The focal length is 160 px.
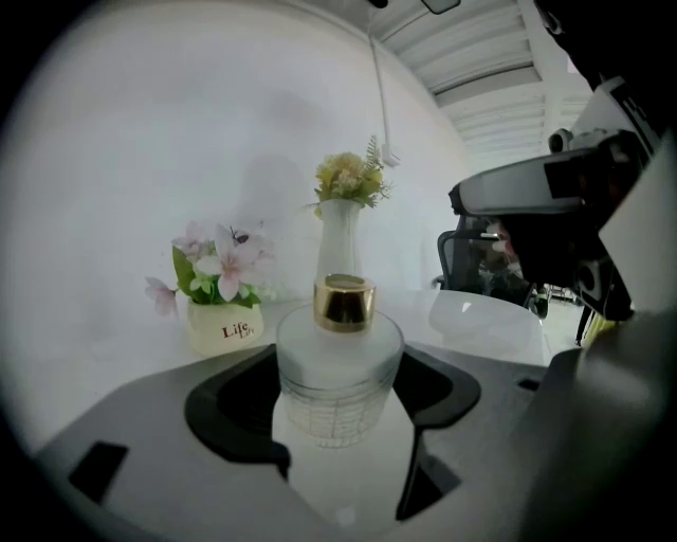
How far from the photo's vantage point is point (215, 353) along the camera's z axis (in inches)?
6.95

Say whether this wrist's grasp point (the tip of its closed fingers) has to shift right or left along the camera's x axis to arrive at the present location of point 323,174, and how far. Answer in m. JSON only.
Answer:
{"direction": "left", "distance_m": 0.031}

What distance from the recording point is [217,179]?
268 millimetres

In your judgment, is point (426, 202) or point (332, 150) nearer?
point (332, 150)

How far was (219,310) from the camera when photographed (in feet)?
0.576

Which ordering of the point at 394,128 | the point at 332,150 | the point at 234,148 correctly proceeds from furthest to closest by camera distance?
the point at 394,128, the point at 332,150, the point at 234,148

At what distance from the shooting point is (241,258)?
15.2 cm

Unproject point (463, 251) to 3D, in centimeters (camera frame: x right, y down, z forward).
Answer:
(59.1, -8.7, 63.0)

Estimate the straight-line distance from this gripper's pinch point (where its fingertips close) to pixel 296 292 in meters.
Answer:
0.329

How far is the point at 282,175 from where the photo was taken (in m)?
0.355

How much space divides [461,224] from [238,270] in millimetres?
852

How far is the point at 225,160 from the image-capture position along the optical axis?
270mm

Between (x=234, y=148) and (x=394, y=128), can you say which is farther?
(x=394, y=128)

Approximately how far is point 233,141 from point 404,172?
69.8 cm

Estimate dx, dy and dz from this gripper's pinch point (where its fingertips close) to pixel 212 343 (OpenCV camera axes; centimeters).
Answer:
(-17.9, 4.7, 6.3)

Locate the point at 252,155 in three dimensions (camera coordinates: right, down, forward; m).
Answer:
(-0.201, -0.272, 0.302)

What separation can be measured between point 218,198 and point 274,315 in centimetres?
28.3

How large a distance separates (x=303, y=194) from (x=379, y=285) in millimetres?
426

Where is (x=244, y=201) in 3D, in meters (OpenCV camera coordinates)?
(-0.207, -0.153, 0.312)

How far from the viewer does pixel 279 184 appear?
355mm

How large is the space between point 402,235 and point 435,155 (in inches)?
30.21

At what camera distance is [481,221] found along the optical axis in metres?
0.522

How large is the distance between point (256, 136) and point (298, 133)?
121mm

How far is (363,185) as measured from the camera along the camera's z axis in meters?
0.226

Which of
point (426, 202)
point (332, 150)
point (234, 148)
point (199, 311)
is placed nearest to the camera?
point (199, 311)

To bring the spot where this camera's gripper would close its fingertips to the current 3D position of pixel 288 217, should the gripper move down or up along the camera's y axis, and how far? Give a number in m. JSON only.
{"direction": "up", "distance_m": 0.185}
